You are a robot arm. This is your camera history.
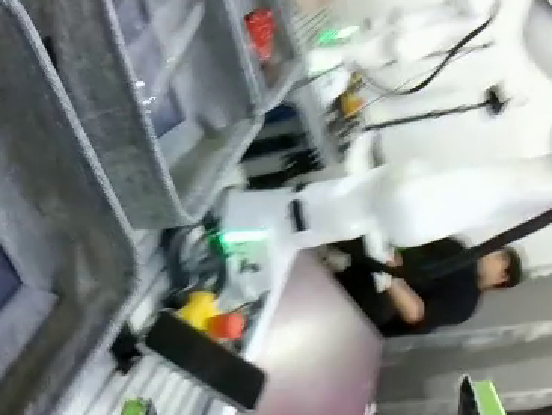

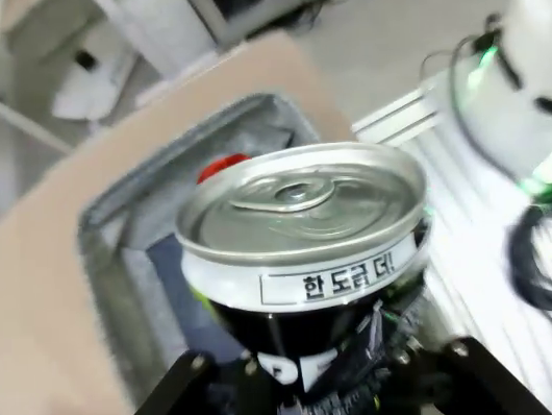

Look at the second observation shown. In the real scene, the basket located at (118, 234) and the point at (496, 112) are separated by 42 centimeters, point to point.
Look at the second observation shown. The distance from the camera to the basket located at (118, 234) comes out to 34 centimeters.
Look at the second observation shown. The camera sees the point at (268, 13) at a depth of 147 centimeters.
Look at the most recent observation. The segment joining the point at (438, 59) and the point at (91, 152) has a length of 131 centimeters.
